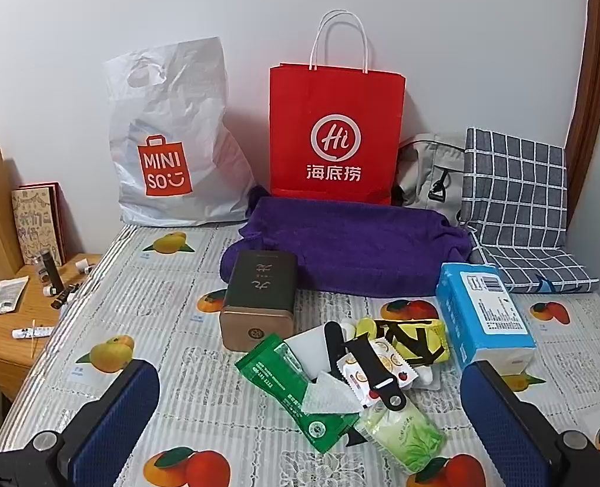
Operator: The black strap @ 367,369 closer than 200 mm to the lens?
A. Yes B. No
Robot: B
Operator: Say how far the black strap @ 367,369 is from the dark tin box @ 261,296.
A. 140 mm B. 205 mm
Robot: A
Operator: Give me the depth of the dark tin box @ 261,296.
A. 396 mm B. 132 mm C. 228 mm D. 76 mm
Robot: A
Operator: How much distance separates the camera from the table @ 223,416?
A. 494 mm B. 216 mm C. 327 mm
Robot: C
